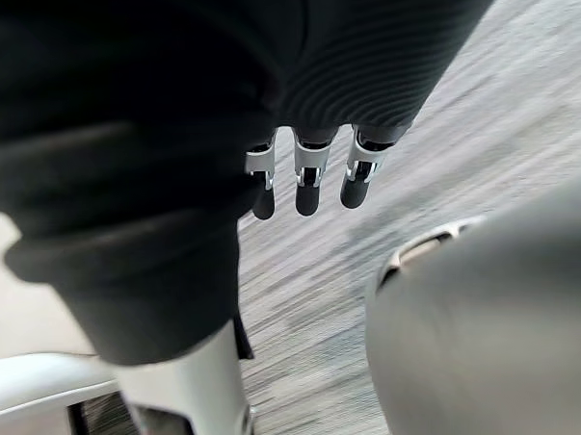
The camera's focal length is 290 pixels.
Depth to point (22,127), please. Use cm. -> 3.9 centimeters
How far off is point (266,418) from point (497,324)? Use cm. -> 67.4 centimeters
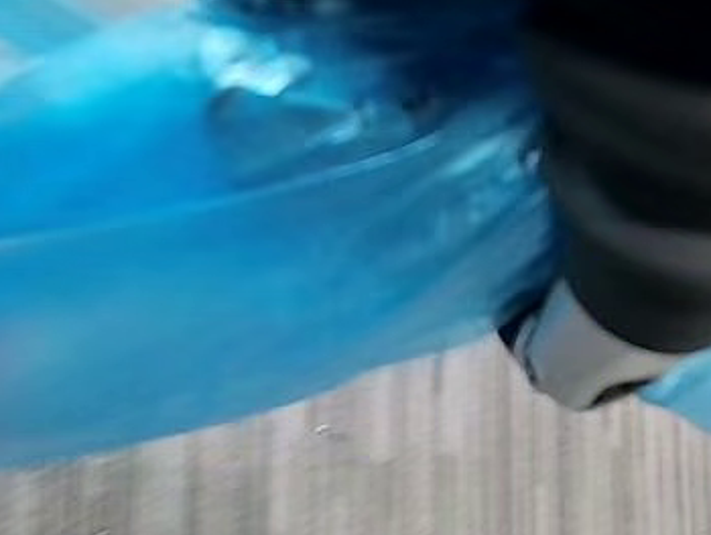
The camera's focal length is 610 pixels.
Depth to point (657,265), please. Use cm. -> 6.5 centimeters
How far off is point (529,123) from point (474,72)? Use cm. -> 1.0 centimeters
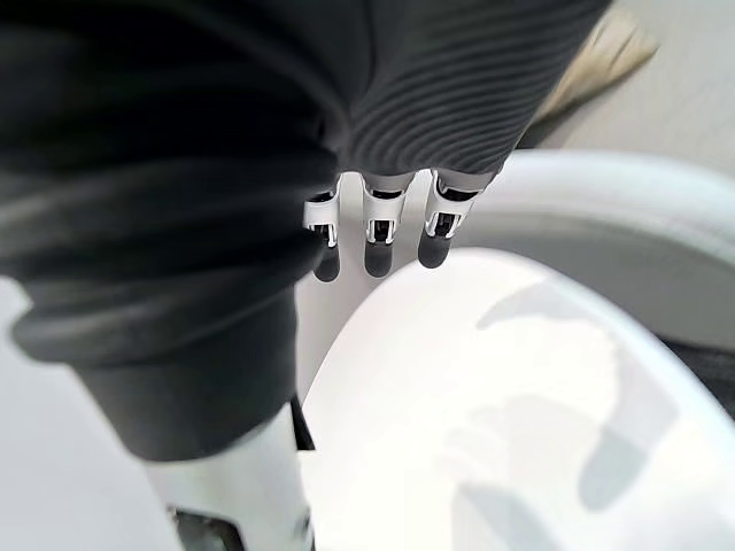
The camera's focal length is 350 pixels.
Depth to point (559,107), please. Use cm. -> 44.5 centimeters
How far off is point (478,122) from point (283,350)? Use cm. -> 6.3 centimeters
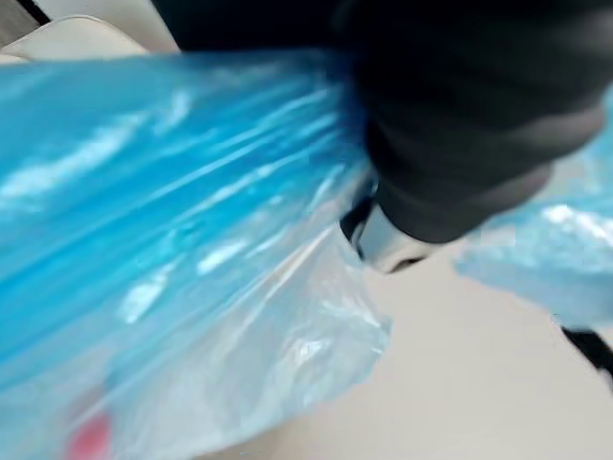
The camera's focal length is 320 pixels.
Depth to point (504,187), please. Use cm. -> 13.9 centimeters
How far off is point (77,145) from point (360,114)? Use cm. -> 11.7 centimeters
